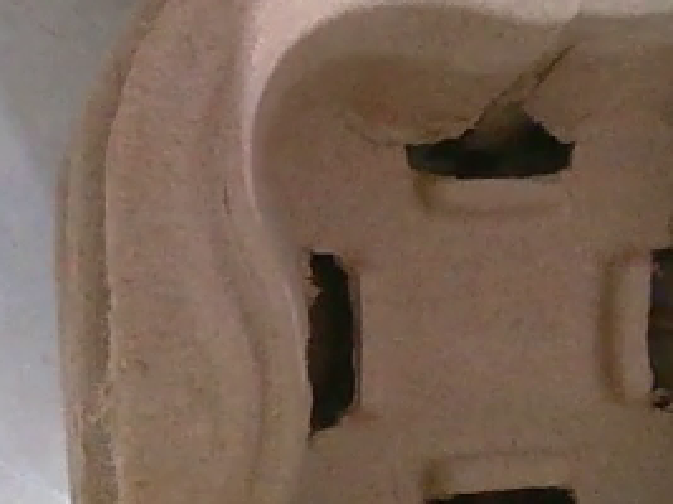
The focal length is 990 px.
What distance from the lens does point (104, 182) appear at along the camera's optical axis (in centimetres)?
8.1

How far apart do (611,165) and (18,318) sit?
0.09 meters

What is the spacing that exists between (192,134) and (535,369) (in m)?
0.07

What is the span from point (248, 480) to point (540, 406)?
58 mm

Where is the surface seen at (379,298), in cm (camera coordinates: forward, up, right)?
(12.8, -0.6, 0.5)

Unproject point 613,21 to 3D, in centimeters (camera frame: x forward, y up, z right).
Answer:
(10.5, 2.4, 2.9)

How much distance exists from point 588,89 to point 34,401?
9.2 centimetres

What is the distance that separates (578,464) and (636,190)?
1.45 inches

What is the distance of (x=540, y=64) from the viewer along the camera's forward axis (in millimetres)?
116

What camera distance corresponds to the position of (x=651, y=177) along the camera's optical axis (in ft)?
0.45

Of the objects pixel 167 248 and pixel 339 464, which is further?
pixel 339 464

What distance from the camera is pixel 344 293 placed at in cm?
12.9

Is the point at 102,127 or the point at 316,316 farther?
the point at 316,316

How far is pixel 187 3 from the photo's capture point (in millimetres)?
82

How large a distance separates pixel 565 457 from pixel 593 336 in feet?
0.05

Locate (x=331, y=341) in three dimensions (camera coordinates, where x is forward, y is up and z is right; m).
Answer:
(0.129, -0.011, -0.001)

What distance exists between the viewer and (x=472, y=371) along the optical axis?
13.0cm

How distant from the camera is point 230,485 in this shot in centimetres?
8.3

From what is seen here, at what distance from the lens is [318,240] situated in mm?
127

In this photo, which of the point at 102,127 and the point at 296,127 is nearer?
the point at 102,127

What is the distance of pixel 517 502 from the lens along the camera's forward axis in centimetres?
13.1
